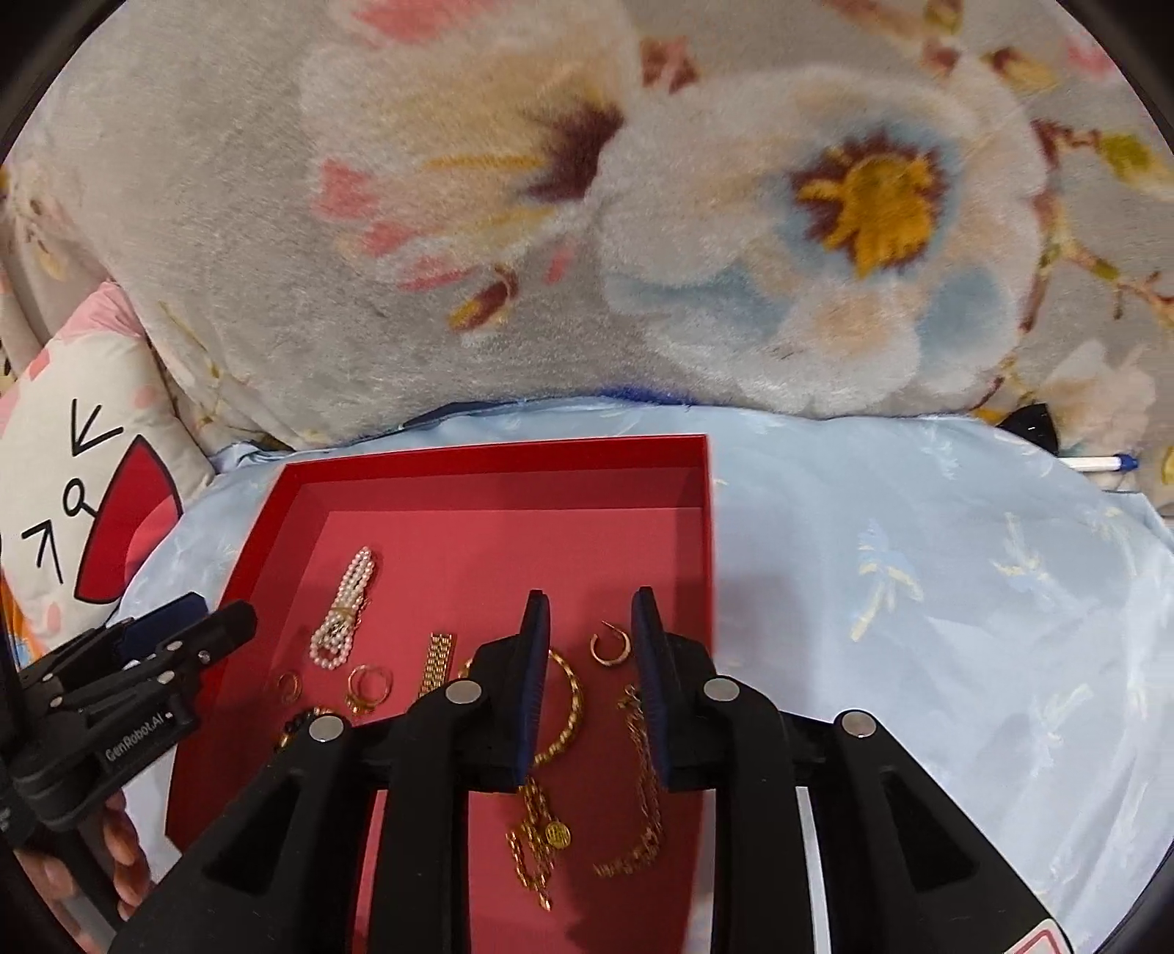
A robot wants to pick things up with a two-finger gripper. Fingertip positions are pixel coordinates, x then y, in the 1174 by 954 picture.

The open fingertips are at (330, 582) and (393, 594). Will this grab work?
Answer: Yes

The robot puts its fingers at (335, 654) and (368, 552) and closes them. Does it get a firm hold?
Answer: No

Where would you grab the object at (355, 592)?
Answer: [[320, 602], [384, 617]]

